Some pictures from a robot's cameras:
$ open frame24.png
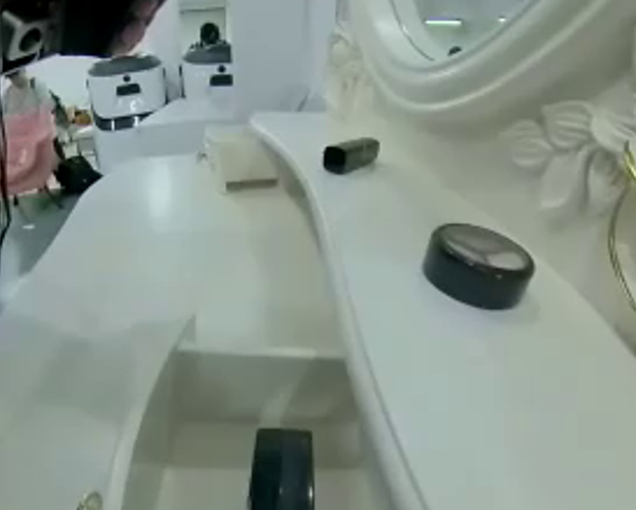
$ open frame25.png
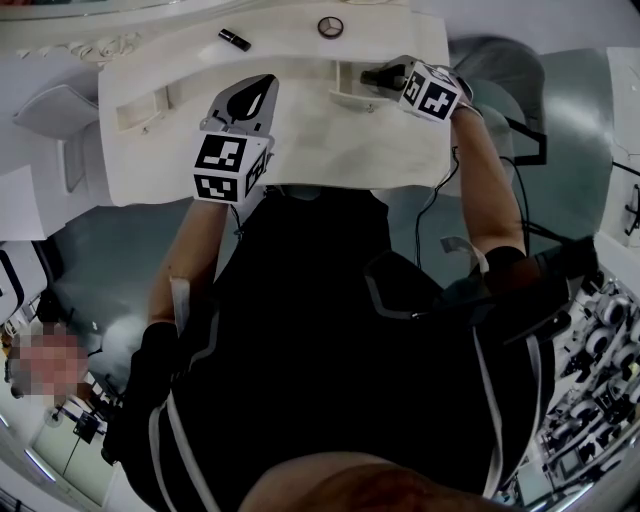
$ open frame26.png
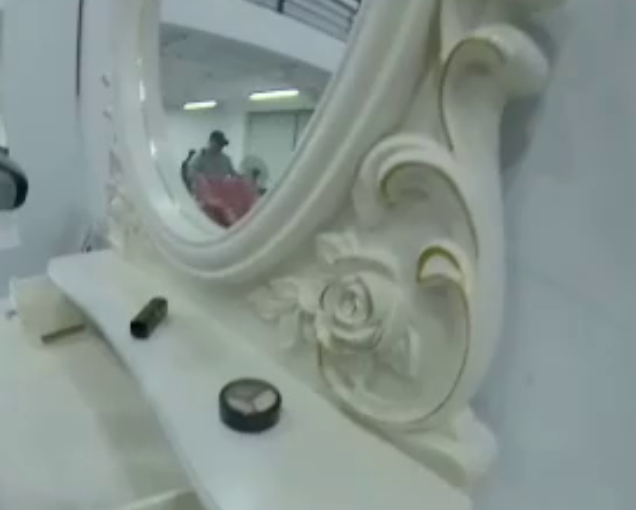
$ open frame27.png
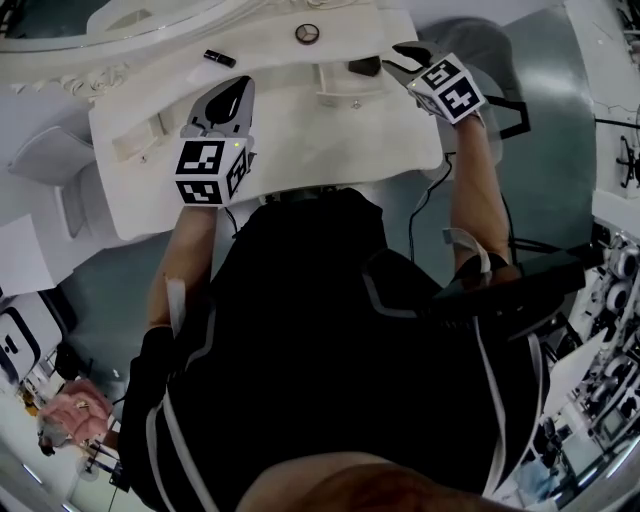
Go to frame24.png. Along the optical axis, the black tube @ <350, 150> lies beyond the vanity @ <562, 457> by 214 millimeters.
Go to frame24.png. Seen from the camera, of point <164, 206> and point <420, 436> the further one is point <164, 206>.
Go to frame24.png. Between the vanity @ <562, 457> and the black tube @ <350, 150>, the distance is 262 millimeters.
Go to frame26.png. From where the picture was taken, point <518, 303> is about 211 millimeters away.
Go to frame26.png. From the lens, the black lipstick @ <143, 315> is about 350 millimeters away.
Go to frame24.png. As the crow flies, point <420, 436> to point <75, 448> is 185 millimeters.
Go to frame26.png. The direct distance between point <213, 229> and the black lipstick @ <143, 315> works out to 135 millimeters.
